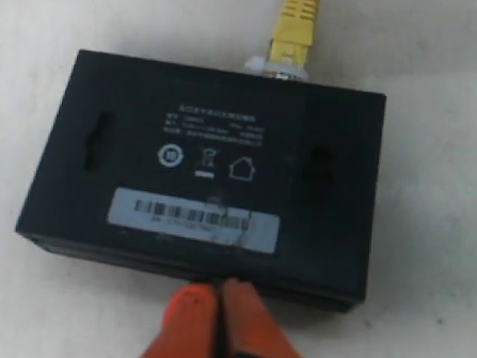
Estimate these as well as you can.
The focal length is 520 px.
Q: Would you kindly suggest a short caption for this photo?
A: Underside of a small electronic device
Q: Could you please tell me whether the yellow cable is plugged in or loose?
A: The yellow cable appears to be plugged in.
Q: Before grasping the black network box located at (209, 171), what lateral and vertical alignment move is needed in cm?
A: left: 0.3 cm; up: 2.8 cm
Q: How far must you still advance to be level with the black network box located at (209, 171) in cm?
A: roughly 1.7 cm
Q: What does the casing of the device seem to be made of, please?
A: The casing seems to be made of plastic.
